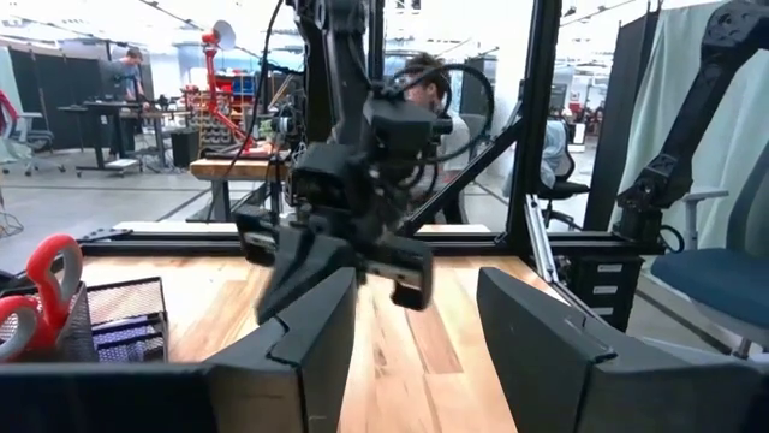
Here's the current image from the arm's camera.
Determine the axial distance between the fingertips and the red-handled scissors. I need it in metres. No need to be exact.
~0.11 m.
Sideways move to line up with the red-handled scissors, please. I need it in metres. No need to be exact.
Left 0.23 m.
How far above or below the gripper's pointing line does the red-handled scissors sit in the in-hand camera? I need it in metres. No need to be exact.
Down 0.08 m.
